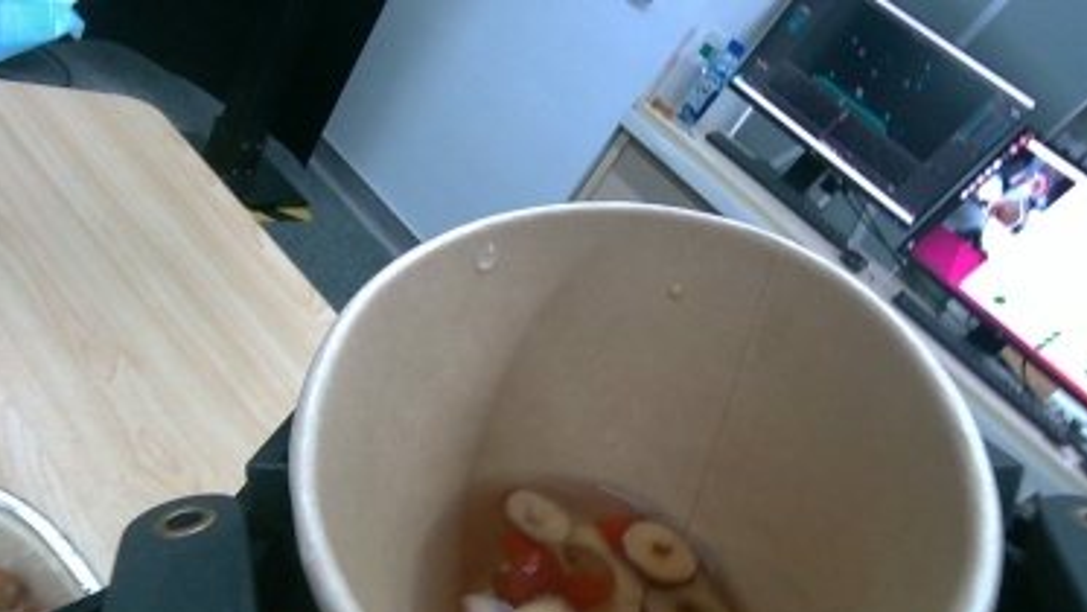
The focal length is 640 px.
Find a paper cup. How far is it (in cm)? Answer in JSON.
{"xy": [619, 345], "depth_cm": 12.0}
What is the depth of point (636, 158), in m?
1.431
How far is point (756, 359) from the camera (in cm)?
10.5
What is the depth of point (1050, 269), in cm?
137.3
